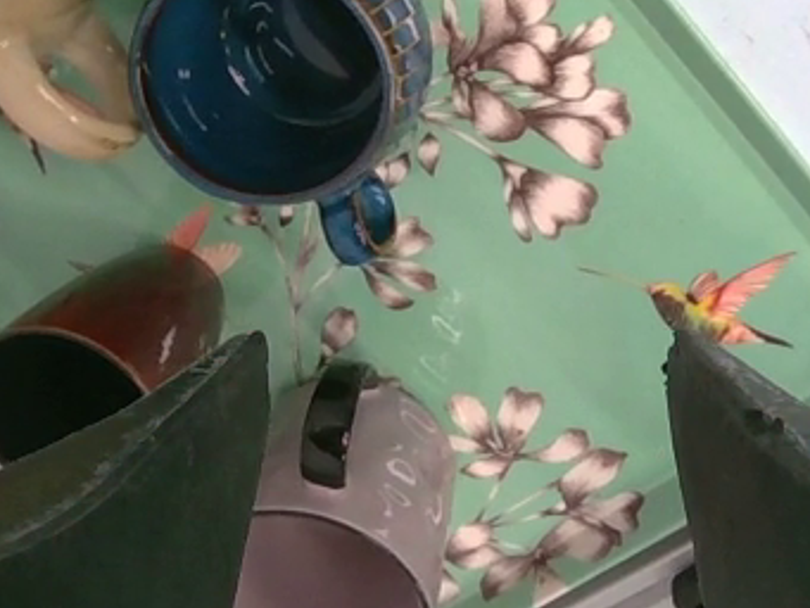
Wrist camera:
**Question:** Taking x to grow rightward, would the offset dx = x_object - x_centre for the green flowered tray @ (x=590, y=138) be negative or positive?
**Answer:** positive

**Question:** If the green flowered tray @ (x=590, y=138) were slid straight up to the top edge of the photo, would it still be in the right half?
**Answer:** yes

